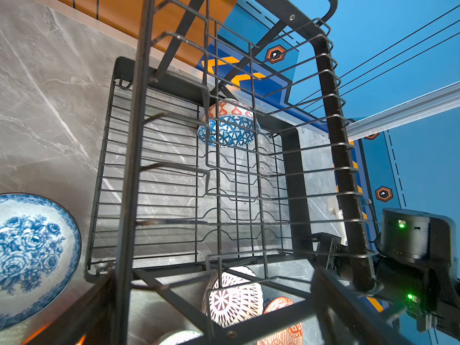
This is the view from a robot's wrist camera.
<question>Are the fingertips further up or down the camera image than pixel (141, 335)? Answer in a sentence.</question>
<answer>The fingertips are further up in the camera image.</answer>
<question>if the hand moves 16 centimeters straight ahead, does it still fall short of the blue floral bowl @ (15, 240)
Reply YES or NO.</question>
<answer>NO</answer>
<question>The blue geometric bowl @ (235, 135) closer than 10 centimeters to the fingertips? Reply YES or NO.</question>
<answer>NO</answer>
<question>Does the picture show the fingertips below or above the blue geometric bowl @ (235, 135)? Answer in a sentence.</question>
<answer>The fingertips appear below the blue geometric bowl @ (235, 135) in the picture.</answer>
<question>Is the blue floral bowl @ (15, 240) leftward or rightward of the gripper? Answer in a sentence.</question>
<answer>To center on the blue floral bowl @ (15, 240), the arm must translate left.</answer>
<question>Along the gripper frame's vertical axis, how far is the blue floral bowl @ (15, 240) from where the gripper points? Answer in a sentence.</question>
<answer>The gripper's vertical error to the blue floral bowl @ (15, 240), expressed in its own frame, is 8.3 centimeters down.</answer>
